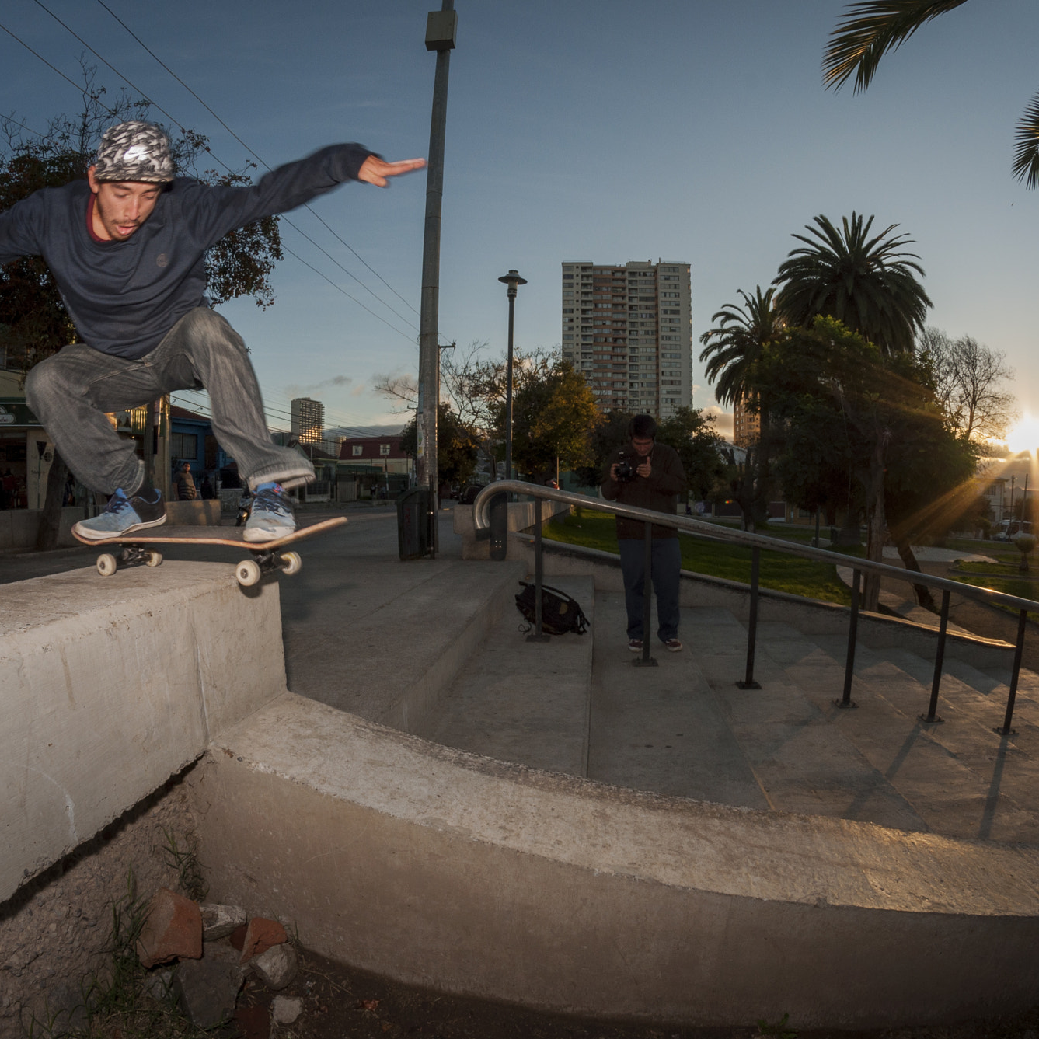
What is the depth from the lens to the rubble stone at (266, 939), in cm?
206.4
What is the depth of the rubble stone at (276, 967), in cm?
198.5
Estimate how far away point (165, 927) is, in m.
1.918
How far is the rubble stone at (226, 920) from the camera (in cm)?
207.2
